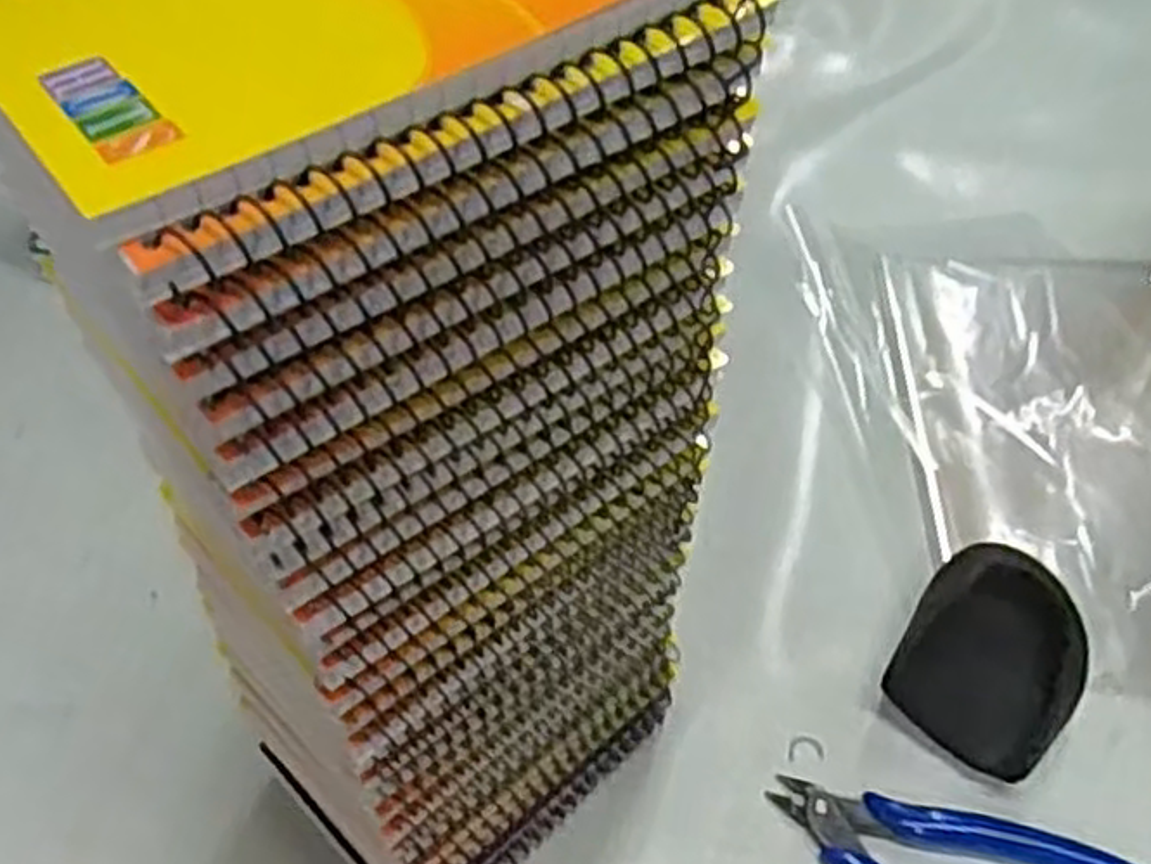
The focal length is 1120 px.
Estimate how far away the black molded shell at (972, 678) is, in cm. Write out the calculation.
Endpoints: (1052, 572), (932, 743)
Actual size ≈ 8.1 cm
Apparent size = √((1052 − 932)² + (743 − 572)²) = 209 px
Distance = focal length × actual size ÷ apparent size = 1120 × 8.1 ÷ 209 = 43.4 cm
